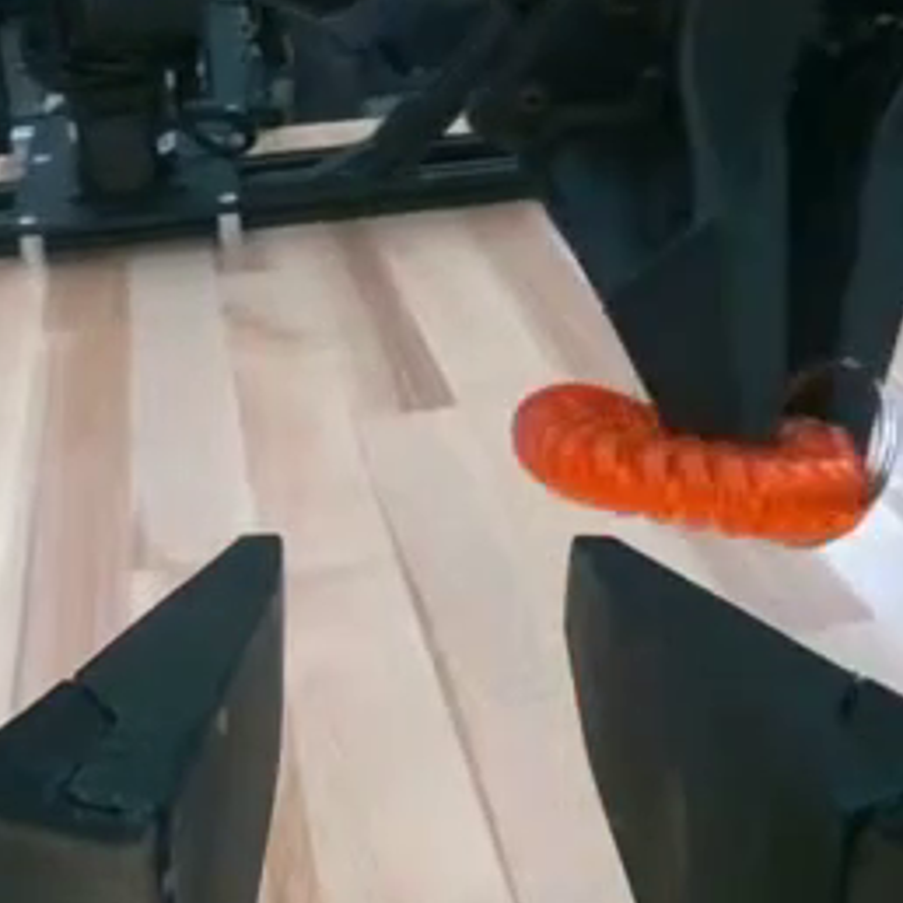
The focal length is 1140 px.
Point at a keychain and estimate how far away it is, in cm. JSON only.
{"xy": [691, 467], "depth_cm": 15.0}
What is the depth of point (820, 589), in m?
0.352
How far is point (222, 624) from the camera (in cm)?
8.4
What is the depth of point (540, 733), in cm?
30.8
